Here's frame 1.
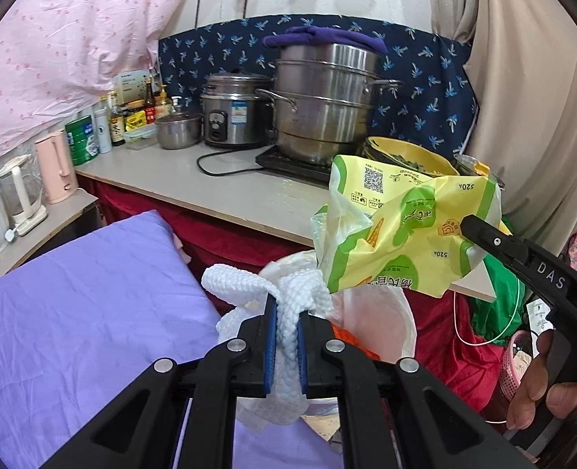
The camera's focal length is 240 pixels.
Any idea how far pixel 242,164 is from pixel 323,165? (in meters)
0.233

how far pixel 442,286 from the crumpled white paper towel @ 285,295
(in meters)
0.146

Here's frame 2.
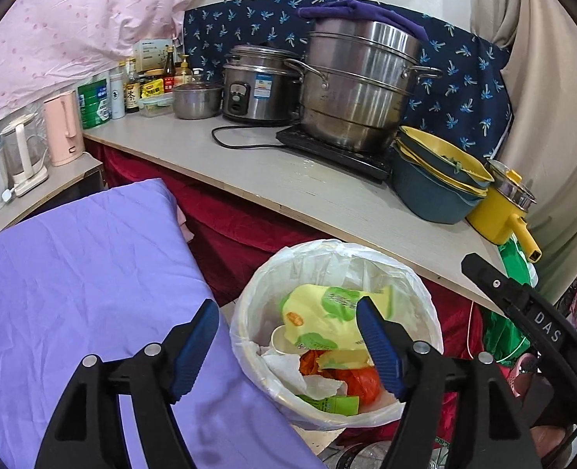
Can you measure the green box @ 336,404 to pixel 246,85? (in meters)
0.753

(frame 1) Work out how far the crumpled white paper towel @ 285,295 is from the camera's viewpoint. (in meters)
0.113

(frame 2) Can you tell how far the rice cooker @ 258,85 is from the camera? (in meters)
0.593

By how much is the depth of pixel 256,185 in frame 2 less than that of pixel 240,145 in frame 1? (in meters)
0.328

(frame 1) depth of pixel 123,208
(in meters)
0.622

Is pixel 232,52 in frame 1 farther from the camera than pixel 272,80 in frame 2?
yes

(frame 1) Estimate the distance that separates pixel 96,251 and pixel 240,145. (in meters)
0.547

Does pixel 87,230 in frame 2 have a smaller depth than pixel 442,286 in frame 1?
no

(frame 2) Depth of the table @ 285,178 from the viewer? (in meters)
0.449

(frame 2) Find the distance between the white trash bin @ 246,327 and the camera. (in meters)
0.227

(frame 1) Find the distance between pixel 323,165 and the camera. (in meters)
0.583

